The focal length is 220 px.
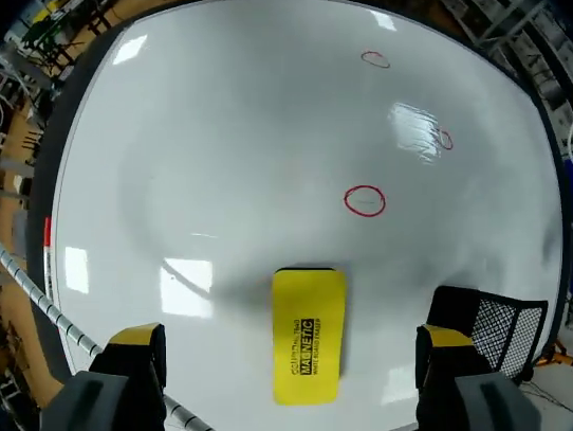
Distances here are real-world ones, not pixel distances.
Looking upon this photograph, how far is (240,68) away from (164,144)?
105 millimetres

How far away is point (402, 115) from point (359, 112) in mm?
47

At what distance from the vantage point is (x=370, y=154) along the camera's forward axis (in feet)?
0.579

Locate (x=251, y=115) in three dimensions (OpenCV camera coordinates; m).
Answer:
(-0.031, -0.086, 0.178)

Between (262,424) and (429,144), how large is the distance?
0.321 m

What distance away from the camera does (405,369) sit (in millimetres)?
154

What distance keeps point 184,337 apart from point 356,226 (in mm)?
171

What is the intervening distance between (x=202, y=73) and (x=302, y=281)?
21.7 cm

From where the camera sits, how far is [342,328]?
13.5 centimetres

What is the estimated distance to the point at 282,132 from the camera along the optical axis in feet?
0.579

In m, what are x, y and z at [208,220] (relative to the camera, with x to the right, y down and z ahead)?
(-0.060, 0.003, 0.166)

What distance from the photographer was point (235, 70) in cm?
18.5

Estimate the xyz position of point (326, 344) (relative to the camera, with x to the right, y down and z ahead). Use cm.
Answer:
(2.7, 8.8, 13.3)

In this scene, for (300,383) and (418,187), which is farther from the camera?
(418,187)

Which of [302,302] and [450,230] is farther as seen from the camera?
[450,230]

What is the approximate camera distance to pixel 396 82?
189mm

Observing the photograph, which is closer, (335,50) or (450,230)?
(450,230)

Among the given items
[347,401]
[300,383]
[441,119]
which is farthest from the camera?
[441,119]

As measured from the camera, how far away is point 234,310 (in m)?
0.159

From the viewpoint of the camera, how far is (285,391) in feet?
0.418

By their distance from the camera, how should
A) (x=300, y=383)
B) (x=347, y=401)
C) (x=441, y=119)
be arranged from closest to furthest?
(x=300, y=383) → (x=347, y=401) → (x=441, y=119)

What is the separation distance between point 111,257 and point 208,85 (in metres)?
0.188

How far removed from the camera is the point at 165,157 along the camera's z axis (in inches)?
6.78
